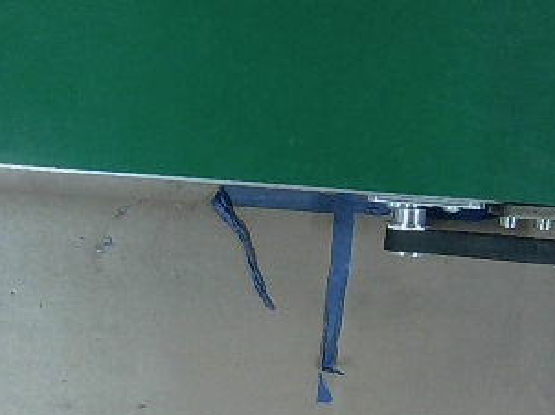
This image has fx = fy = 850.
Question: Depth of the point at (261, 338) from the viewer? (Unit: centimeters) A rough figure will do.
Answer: Approx. 43 cm

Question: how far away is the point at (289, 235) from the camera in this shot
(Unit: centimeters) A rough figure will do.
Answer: Approx. 42 cm

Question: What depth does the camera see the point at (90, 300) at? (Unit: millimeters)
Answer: Approx. 423 mm

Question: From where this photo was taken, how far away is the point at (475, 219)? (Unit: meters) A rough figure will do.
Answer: Approx. 0.38 m

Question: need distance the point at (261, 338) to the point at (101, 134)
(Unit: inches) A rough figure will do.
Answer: Approx. 5 in

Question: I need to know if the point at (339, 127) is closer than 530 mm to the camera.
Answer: Yes

